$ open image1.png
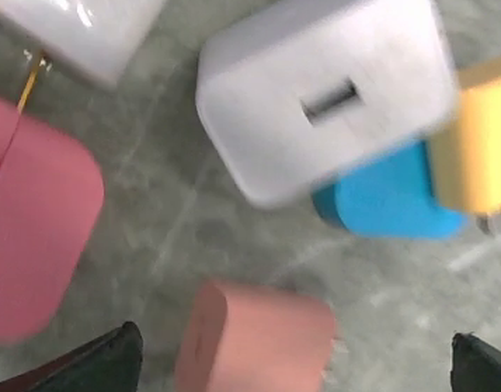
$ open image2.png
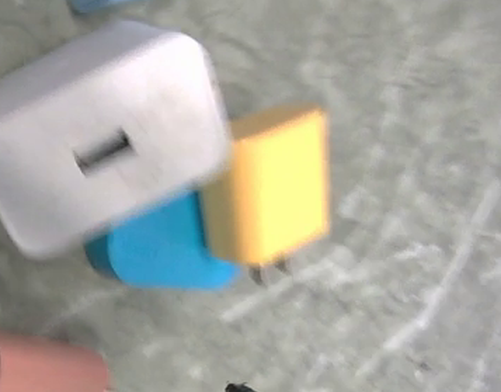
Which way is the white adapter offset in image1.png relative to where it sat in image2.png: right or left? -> right
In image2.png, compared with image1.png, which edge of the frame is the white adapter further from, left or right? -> right
